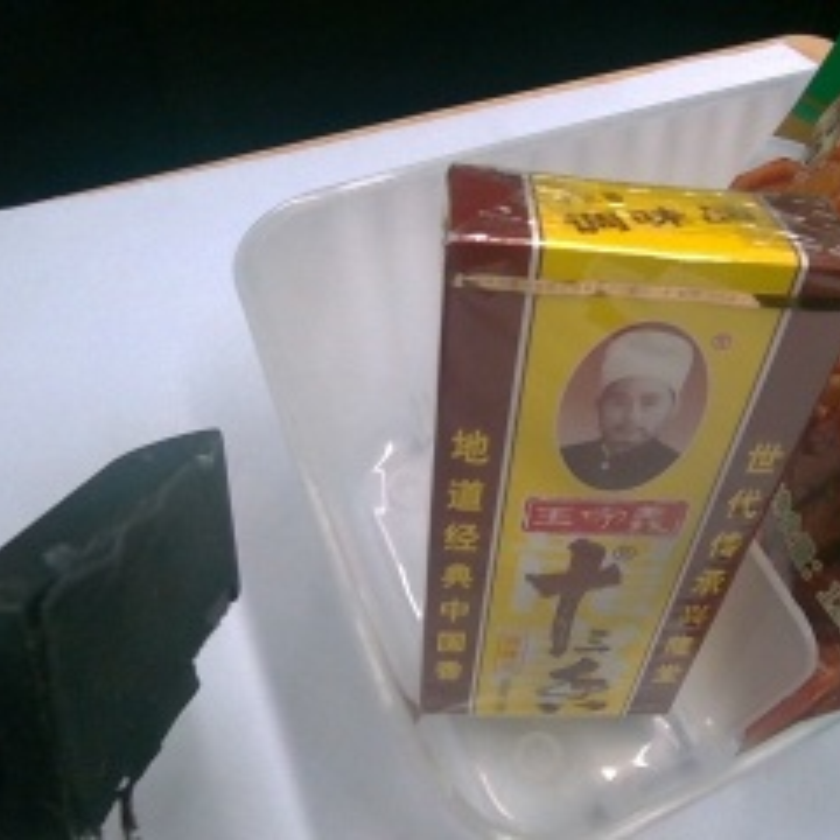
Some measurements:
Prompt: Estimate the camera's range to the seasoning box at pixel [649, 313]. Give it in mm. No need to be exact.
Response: 104 millimetres

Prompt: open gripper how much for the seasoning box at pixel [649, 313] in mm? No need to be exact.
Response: 57 millimetres

